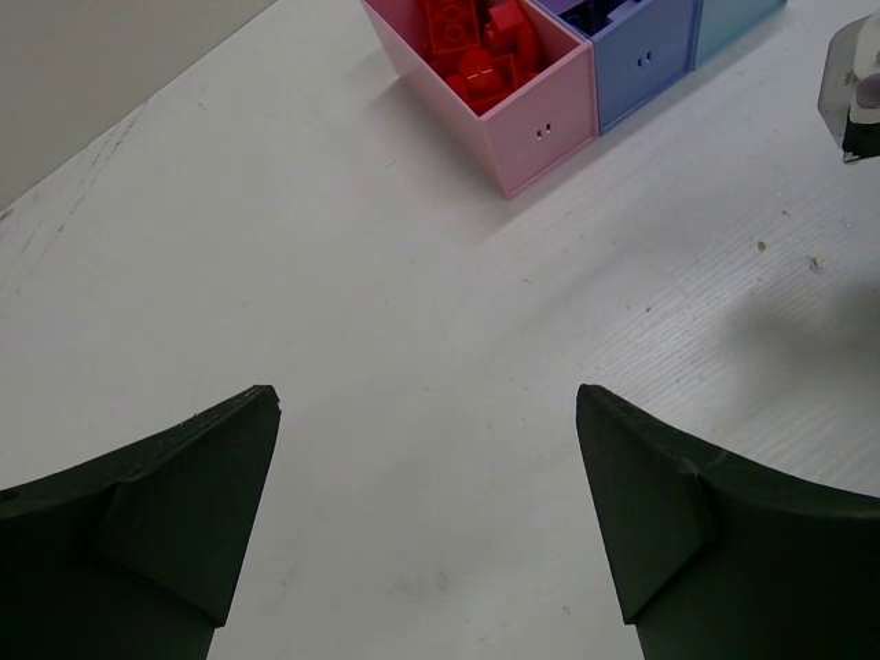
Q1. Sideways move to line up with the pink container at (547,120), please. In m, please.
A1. 0.069 right

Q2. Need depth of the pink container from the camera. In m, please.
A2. 0.320

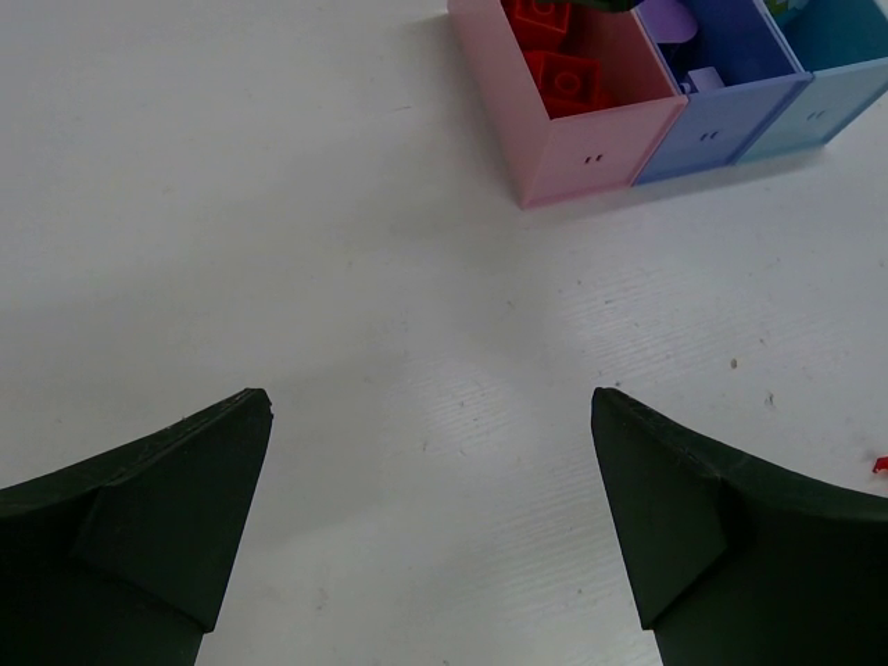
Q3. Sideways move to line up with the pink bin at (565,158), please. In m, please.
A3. 0.070 right

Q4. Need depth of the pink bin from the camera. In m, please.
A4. 0.292

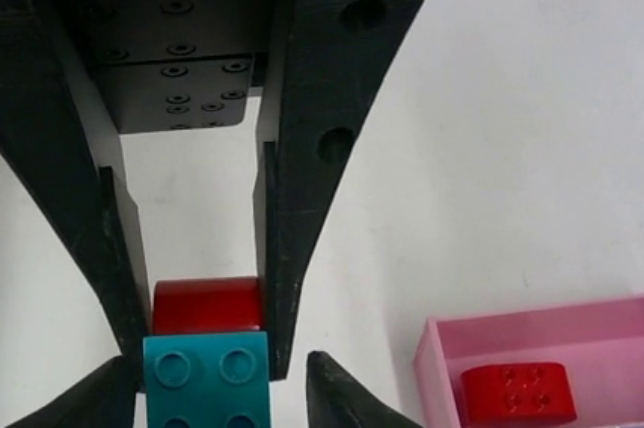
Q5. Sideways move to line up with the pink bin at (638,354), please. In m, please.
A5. 0.268 right

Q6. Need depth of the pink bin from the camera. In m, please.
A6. 0.388

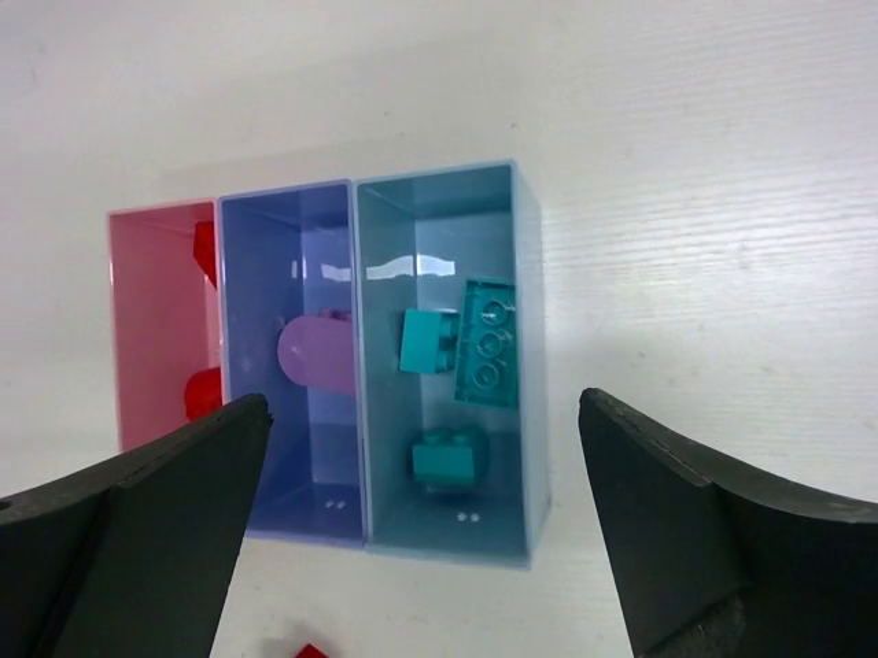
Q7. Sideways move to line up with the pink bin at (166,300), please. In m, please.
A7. 0.159 left

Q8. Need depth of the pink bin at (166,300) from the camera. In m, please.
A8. 0.323

